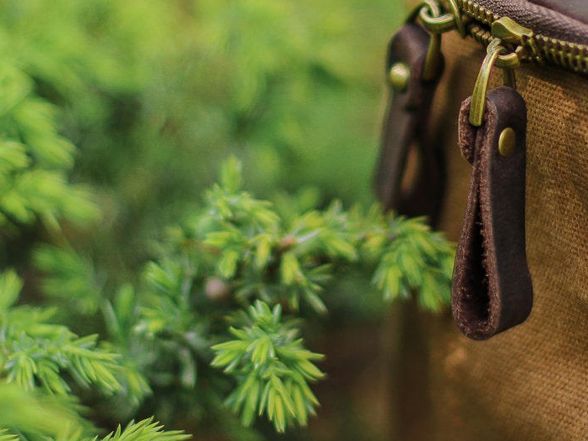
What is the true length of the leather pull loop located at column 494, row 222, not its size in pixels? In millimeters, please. 42
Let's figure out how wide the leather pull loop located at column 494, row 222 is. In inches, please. 0.4
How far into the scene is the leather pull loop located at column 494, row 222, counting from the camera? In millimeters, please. 212
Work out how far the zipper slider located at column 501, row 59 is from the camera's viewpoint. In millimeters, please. 213
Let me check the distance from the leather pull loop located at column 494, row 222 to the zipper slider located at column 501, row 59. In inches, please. 1.1
